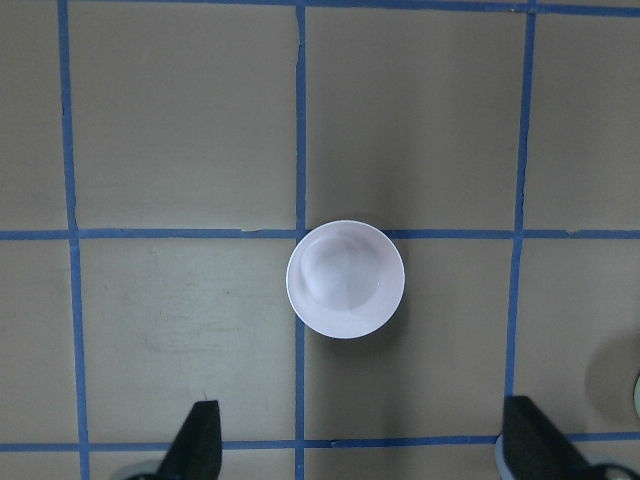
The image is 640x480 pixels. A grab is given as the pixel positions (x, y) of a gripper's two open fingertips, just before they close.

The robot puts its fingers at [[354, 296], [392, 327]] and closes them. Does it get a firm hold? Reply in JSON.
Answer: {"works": true}

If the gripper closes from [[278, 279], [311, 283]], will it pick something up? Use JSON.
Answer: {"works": true}

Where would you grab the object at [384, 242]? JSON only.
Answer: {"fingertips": [[324, 286], [327, 350]]}

